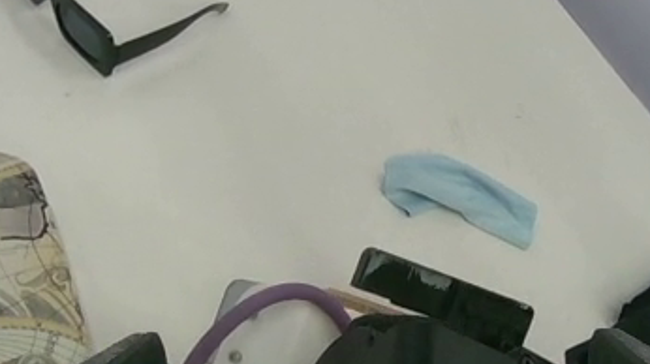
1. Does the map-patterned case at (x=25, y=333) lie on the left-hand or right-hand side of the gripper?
left
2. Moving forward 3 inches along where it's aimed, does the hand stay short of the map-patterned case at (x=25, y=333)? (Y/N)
Y
